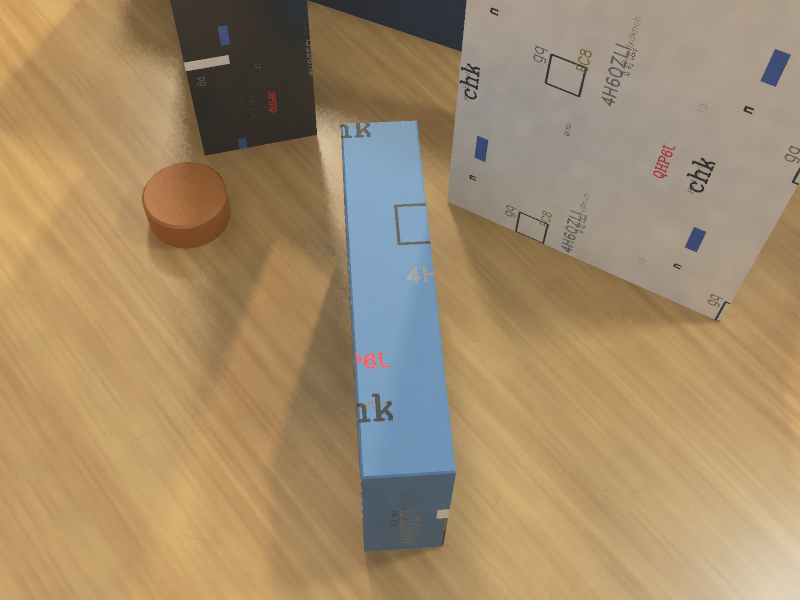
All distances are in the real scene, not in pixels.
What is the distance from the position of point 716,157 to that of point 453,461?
6.86 inches

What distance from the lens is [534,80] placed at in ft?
1.47

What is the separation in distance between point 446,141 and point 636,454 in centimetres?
20.9

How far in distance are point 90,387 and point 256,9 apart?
0.20 m

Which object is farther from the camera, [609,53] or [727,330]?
[727,330]

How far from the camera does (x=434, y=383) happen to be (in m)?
0.40

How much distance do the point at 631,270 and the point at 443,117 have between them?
0.479 feet

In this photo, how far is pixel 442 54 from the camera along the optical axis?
611mm

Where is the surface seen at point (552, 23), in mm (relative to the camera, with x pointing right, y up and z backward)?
(63, 114, -418)

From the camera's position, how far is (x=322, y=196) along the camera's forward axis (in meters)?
0.55

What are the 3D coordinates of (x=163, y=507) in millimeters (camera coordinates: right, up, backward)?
(-107, -94, -459)

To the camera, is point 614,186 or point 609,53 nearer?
point 609,53

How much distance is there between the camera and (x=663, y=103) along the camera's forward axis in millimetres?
422

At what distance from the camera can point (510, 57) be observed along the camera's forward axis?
1.460ft

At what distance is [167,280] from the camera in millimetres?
523

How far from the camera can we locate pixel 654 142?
1.448 ft
